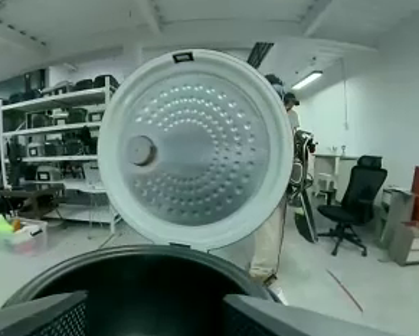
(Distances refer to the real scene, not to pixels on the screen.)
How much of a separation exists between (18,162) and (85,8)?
2.239m

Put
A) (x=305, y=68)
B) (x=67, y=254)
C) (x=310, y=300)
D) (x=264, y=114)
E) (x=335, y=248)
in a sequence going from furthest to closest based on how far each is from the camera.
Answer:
(x=305, y=68) → (x=335, y=248) → (x=67, y=254) → (x=310, y=300) → (x=264, y=114)

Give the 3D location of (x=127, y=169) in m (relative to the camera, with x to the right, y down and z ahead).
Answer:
(-0.120, 0.001, 0.305)

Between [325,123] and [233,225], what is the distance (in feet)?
16.002

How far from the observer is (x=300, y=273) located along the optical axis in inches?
74.21

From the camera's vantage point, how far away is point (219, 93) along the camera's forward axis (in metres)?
0.283

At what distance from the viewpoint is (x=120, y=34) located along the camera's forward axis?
272.6 cm

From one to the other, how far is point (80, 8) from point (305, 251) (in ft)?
12.599

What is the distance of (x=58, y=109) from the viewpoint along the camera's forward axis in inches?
115.30

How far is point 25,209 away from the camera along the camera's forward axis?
6.863 ft

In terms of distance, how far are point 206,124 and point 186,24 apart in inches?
125.09

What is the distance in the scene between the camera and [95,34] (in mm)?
2715

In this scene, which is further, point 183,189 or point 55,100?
point 55,100

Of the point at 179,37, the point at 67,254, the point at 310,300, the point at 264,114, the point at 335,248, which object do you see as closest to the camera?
the point at 264,114

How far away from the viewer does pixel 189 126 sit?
11.51 inches

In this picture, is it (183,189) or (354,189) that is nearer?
(183,189)

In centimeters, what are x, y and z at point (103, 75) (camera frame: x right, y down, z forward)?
(-129.9, -121.5, 247.0)

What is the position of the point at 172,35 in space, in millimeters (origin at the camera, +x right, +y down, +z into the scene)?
(-445, -1864, 2820)

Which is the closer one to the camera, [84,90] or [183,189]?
[183,189]

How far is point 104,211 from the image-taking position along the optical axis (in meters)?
2.739

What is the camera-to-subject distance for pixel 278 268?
1.954 m

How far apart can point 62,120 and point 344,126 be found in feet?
15.375

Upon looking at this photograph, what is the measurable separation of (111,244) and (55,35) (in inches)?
122.73
